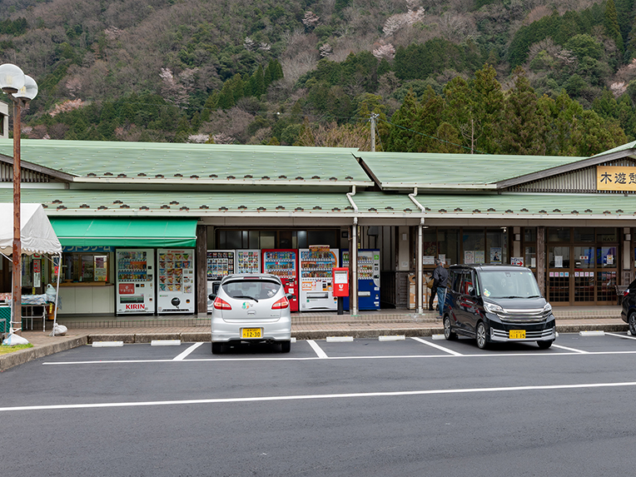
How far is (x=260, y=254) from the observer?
20.0m

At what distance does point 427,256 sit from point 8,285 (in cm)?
1116

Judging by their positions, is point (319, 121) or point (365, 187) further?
point (319, 121)

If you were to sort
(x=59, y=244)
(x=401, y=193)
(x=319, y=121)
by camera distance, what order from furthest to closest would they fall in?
1. (x=319, y=121)
2. (x=401, y=193)
3. (x=59, y=244)

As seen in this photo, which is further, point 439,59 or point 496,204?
point 439,59

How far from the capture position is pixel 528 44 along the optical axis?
65.2 m

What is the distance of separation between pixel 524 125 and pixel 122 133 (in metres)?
32.1

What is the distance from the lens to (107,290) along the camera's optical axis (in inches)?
772

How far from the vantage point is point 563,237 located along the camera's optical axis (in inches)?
828

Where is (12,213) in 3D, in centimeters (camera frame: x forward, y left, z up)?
(1538, 607, 51)

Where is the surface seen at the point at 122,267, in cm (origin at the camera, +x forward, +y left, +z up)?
(1957, 502, -76)

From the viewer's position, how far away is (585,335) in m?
16.4

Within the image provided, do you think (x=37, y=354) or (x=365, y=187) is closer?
(x=37, y=354)

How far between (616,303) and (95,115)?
49.6 metres

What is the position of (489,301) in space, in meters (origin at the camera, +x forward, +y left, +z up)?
(13.95, -3.41, -1.25)

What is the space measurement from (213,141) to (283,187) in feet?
128

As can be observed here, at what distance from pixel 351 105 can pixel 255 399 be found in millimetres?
52463

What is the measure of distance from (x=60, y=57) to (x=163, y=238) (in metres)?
59.1

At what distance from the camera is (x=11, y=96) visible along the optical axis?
13972mm

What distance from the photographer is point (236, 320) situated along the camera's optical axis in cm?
1346

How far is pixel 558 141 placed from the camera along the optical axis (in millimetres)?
44443

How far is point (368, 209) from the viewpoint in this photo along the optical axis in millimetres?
18960

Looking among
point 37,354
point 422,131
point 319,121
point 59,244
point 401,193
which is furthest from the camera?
point 319,121
